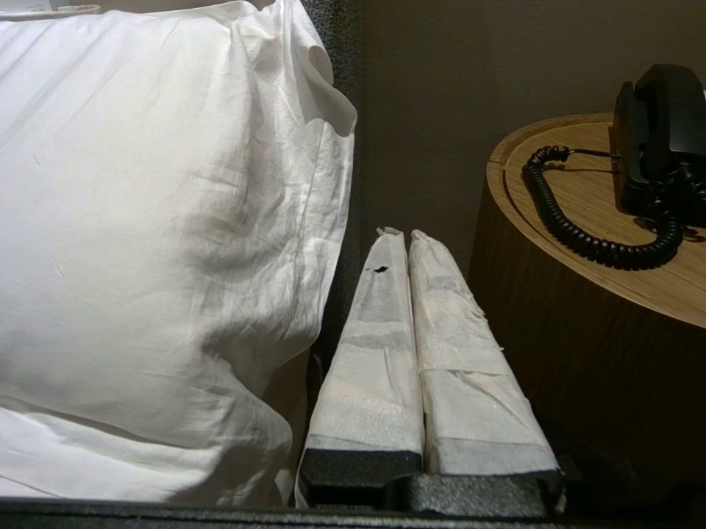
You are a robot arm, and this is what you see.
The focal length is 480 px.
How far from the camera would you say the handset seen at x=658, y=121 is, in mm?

413 millimetres

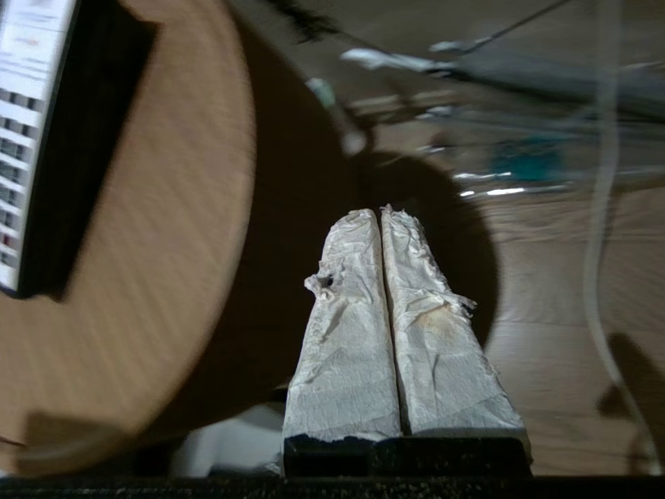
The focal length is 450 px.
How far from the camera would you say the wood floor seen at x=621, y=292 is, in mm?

673 millimetres

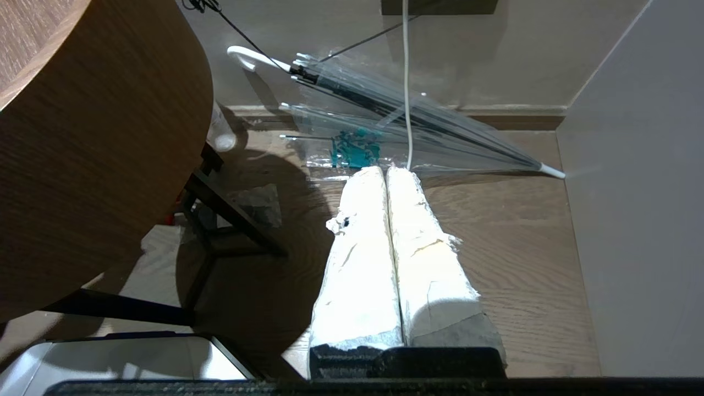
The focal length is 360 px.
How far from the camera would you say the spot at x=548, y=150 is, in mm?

796 millimetres

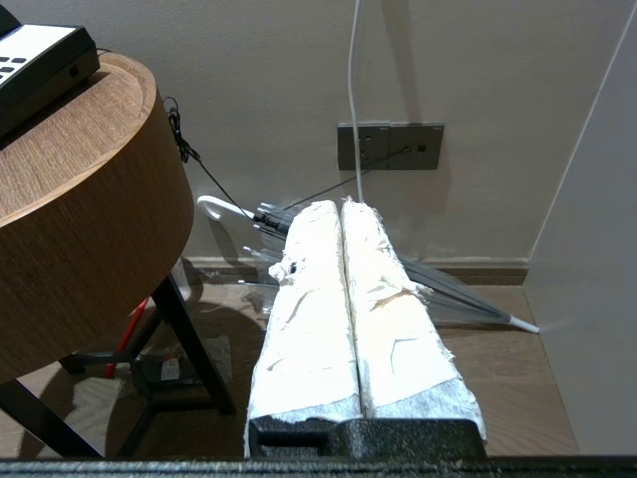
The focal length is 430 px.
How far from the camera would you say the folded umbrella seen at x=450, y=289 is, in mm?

863 millimetres

